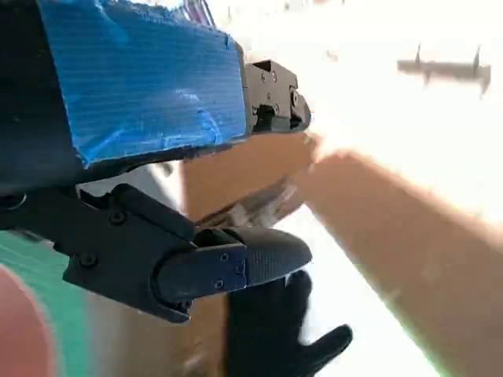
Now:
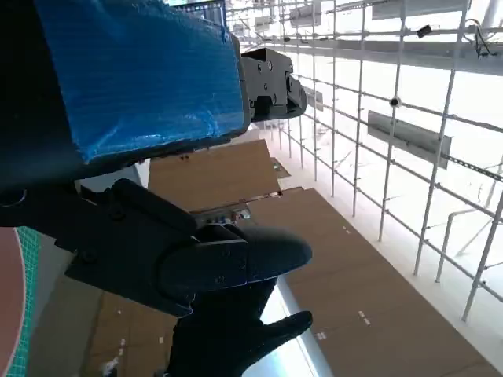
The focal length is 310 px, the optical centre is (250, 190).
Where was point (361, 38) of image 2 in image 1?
out of view
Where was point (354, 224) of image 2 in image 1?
[401, 174]
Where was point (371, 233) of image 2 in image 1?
[422, 180]
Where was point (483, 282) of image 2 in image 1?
out of view
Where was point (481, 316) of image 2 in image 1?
out of view
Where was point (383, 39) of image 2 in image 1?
out of view
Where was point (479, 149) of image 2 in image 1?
out of view
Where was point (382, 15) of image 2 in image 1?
out of view
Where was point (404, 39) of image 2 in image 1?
out of view
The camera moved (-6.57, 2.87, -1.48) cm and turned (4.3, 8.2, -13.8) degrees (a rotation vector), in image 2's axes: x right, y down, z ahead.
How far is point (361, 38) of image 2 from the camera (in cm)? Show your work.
In image 1: out of view, so can't triangulate
Depth by eye ≈ 269.5 cm
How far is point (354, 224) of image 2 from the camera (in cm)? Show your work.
In image 1: (401, 174)
Lens distortion: small
With the camera's turn undone = (401, 174) rotated by (-4.3, -8.2, 13.8) degrees = (347, 227)
Parallax in x = 347 - 354 = -7 px, too small to triangulate
Depth by eye ≈ 318.5 cm
